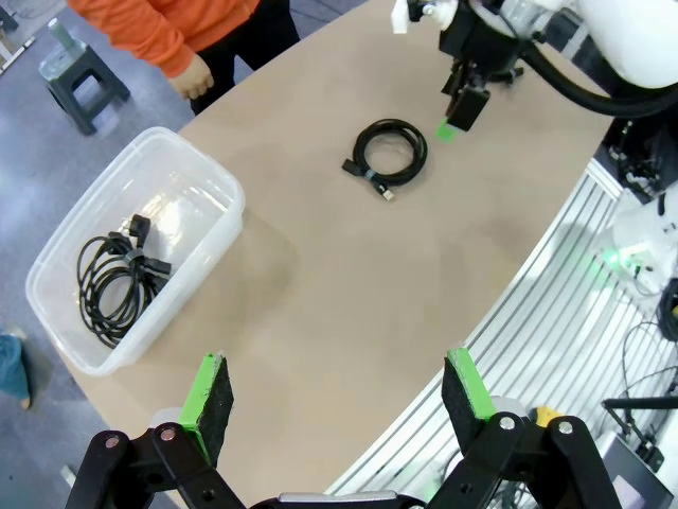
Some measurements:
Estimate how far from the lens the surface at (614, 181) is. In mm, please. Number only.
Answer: 802
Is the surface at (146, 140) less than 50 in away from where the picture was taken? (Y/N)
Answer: Y
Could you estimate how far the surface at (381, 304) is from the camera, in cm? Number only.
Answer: 55.9
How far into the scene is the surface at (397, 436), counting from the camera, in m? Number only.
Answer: 0.642
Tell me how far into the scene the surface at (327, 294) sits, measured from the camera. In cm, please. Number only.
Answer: 56.1
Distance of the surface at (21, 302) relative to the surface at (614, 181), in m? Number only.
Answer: 2.378
